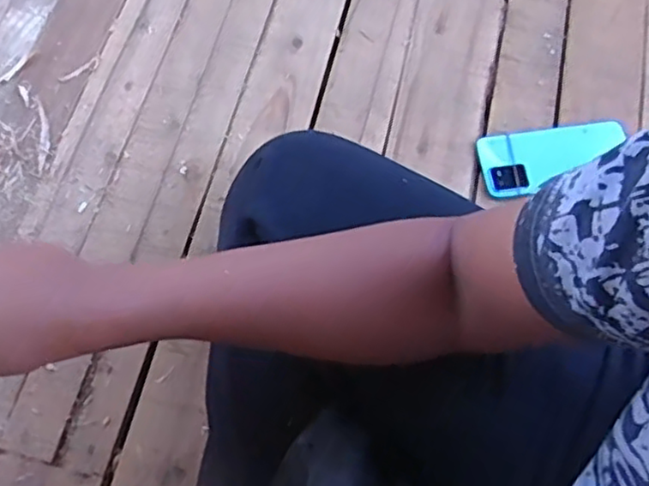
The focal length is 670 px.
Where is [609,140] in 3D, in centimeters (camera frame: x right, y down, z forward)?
(31.0, -11.2, 74.4)

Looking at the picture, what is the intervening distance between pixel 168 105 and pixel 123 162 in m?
0.084

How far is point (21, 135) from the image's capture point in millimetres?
729

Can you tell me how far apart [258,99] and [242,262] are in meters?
0.395

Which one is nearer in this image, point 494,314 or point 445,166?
point 494,314

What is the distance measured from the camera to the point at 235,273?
413mm

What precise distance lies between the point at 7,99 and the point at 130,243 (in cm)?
23.5

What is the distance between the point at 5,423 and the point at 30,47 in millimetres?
435

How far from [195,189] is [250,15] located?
24.0 cm

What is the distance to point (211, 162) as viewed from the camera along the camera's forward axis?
739 millimetres

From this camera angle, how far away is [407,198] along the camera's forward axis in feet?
1.859

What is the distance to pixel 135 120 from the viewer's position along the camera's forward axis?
2.473ft

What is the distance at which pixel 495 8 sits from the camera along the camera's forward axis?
2.732 feet

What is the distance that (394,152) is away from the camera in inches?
30.00

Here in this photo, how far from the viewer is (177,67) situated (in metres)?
0.767

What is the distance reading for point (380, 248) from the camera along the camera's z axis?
433 millimetres

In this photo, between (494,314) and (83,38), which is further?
(83,38)

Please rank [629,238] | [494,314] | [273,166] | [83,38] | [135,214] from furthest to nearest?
1. [83,38]
2. [135,214]
3. [273,166]
4. [494,314]
5. [629,238]

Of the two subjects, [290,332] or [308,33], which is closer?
[290,332]

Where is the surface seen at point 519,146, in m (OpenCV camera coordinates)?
(0.212, -0.106, 0.743)

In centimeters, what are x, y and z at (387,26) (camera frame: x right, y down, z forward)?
(7.5, -26.1, 80.7)

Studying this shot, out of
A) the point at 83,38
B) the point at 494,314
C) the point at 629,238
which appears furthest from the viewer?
the point at 83,38

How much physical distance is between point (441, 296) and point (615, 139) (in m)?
0.424
